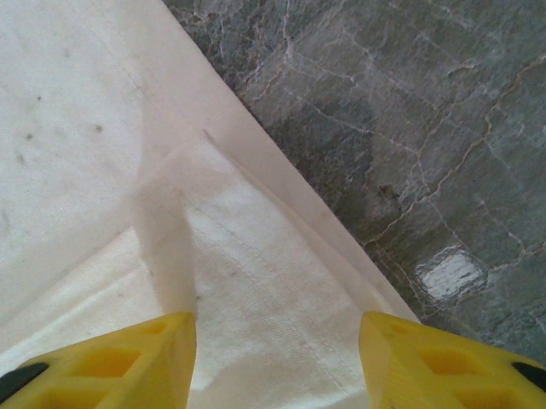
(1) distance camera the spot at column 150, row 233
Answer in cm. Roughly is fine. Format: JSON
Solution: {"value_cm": 11}
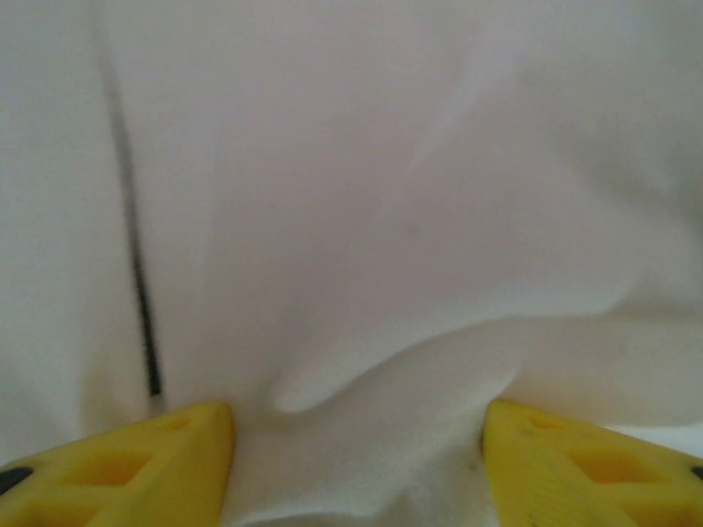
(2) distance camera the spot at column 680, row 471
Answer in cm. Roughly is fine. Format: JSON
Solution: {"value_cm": 6}
